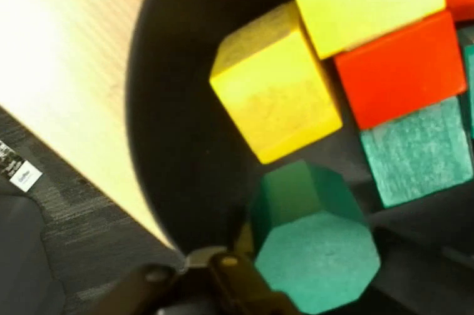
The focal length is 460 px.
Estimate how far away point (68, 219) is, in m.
1.26
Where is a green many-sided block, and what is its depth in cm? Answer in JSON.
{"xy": [317, 262], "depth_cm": 14.6}
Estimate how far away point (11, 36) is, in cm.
19.8
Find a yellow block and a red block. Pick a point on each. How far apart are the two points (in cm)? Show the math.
Yellow block: pixel (269, 83), depth ≈ 14.5 cm
Red block: pixel (400, 72), depth ≈ 14.4 cm
Gap across the image ≈ 4.1 cm
Depth gap = 14.5 − 14.4 = 0.1 cm
Straight-line distance = √(gap across the image² + depth gap²) = √(4.1² + 0.1²) = 4.1 cm
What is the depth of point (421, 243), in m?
0.14
